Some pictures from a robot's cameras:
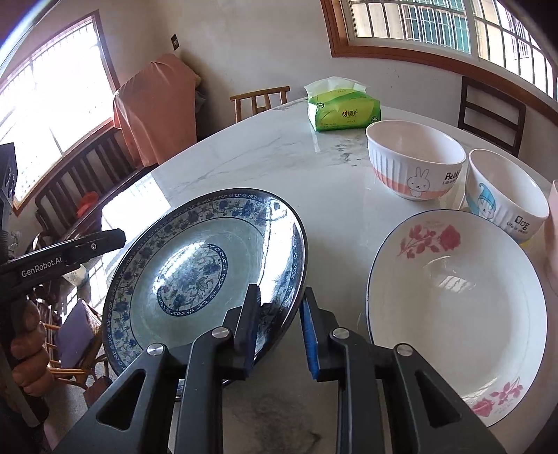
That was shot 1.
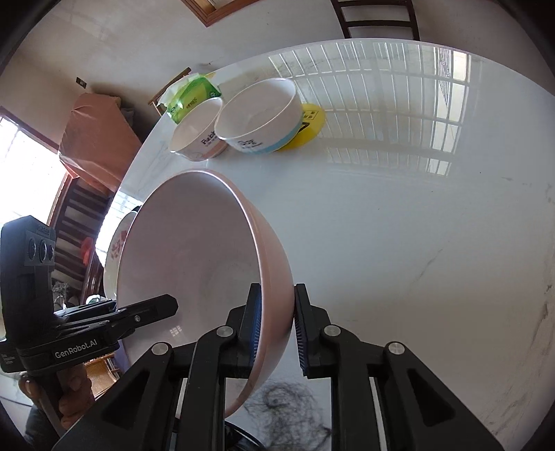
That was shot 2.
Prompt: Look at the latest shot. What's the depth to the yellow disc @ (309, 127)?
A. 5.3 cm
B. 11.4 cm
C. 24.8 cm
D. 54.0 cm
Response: C.

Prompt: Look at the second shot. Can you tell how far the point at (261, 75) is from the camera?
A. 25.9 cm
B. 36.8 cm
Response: B.

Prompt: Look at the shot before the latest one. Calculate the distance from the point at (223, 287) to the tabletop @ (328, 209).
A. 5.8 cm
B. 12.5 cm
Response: B.

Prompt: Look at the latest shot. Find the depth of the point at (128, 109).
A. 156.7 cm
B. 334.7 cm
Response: A.

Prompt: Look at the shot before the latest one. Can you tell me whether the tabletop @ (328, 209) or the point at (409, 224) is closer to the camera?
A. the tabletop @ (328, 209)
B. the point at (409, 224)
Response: B.

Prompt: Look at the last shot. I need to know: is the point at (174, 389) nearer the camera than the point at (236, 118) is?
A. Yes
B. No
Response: A.

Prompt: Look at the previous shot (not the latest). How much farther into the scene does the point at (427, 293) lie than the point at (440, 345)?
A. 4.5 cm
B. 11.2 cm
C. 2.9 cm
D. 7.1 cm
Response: C.

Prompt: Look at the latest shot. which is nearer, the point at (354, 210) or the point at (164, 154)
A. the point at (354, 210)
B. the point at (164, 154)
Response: A.

